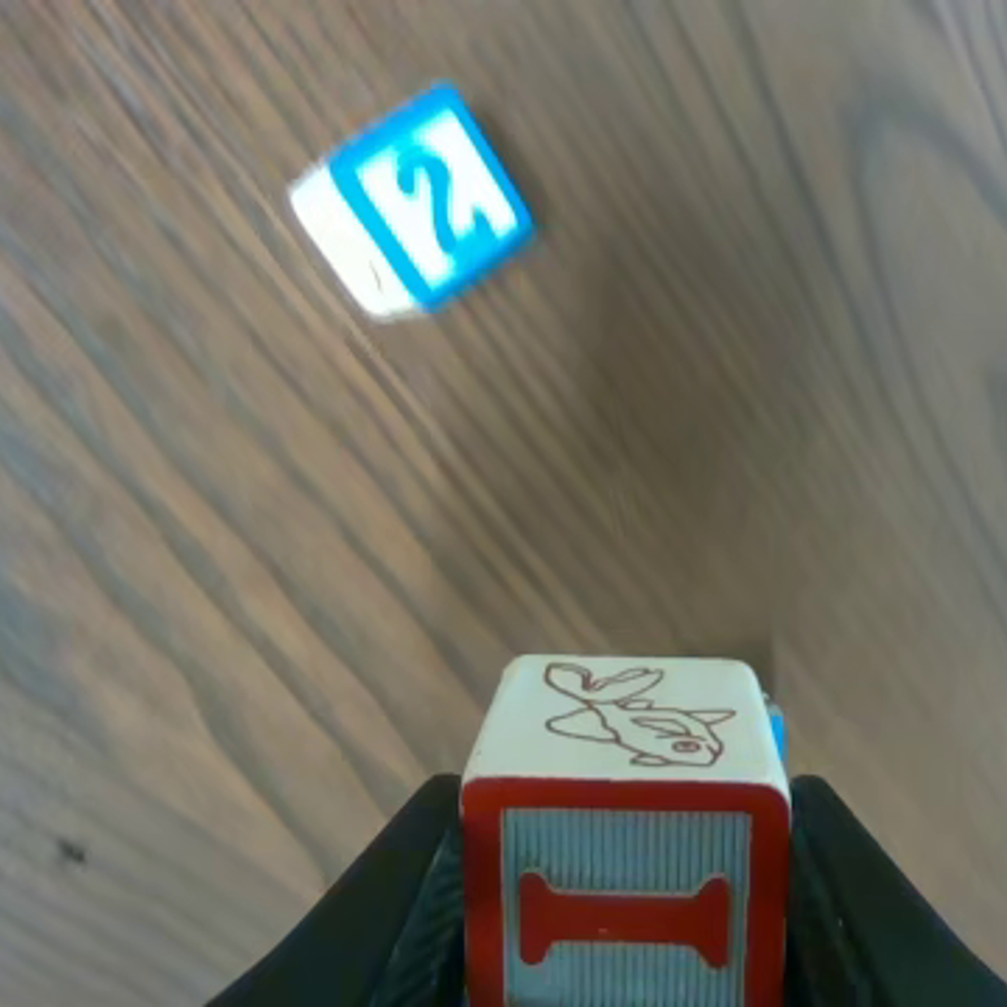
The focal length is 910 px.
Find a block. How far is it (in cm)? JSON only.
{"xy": [625, 787], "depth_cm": 8.0}
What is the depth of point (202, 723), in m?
0.183
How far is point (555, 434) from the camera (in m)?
0.215
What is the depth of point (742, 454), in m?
0.245
